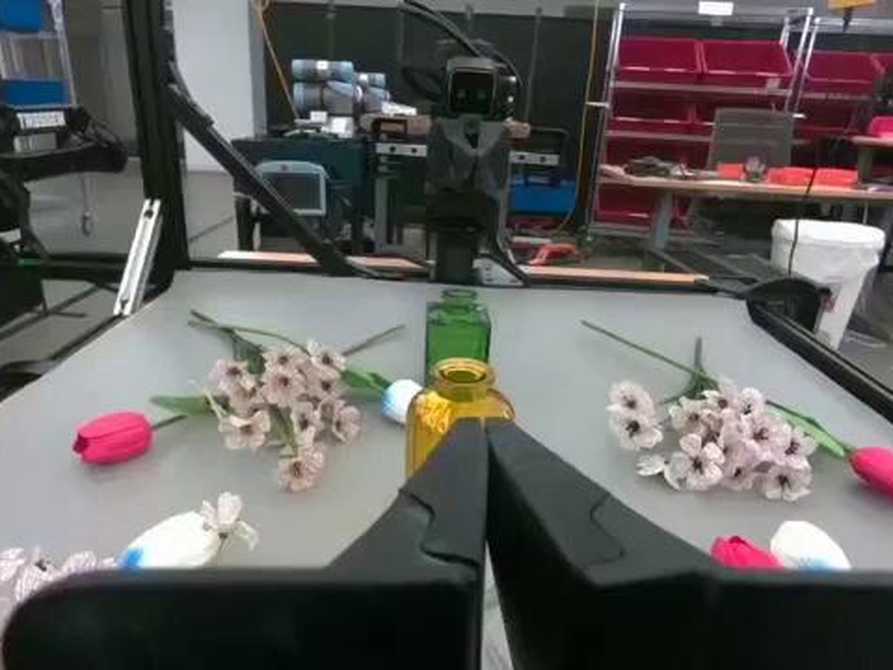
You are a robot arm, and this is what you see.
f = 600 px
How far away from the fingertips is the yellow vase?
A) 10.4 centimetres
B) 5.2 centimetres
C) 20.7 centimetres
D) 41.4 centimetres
C
